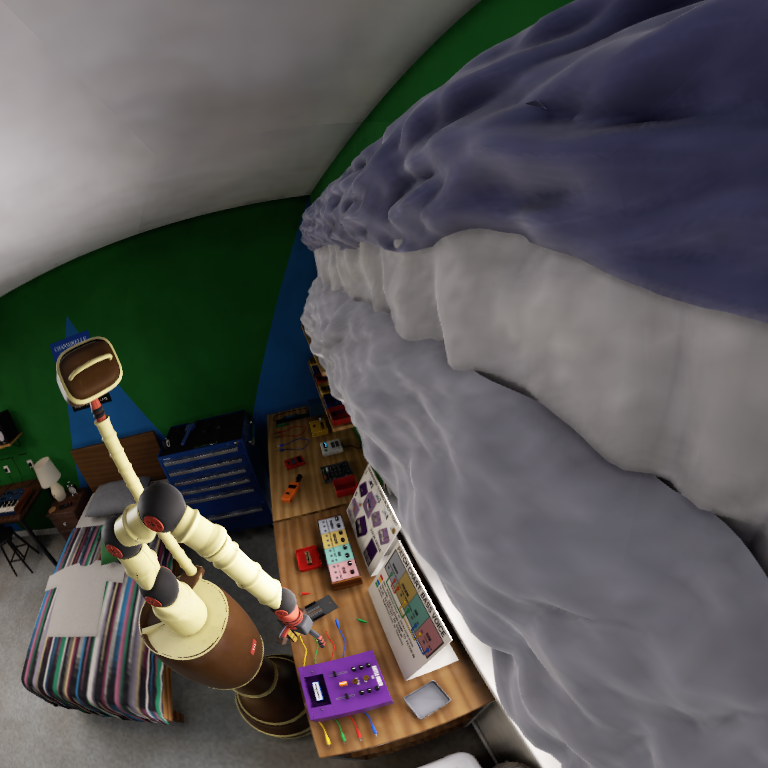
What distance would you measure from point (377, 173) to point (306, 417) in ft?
7.683

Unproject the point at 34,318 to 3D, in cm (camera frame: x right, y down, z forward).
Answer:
(-283.1, -53.1, 159.4)

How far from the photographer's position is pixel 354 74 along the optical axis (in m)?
0.502

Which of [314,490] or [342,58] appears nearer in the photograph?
[342,58]

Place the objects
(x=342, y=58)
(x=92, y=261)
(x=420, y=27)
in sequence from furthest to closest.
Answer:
(x=92, y=261) → (x=342, y=58) → (x=420, y=27)

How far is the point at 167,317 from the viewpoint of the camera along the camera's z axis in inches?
81.35

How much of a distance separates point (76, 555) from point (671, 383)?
10.091 ft

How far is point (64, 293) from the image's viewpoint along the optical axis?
65.36 inches

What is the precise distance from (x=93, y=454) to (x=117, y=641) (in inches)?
68.94

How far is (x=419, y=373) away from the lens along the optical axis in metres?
0.343

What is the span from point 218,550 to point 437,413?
605 mm

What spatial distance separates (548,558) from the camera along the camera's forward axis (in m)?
0.151

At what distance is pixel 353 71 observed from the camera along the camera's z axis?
0.488 m

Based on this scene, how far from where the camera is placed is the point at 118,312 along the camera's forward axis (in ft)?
6.244

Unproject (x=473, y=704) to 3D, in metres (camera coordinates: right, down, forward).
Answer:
(0.280, 1.004, 0.674)

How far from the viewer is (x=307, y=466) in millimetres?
1941

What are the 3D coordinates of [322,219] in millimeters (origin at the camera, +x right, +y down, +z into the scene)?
(-127, -340, 624)

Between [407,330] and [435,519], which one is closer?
[435,519]

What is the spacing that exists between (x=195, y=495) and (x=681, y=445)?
269.0 cm

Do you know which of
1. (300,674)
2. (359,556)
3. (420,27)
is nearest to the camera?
(420,27)

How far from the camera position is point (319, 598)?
1.124 meters

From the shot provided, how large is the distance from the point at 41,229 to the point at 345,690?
6.706 ft

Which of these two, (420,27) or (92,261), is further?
(92,261)
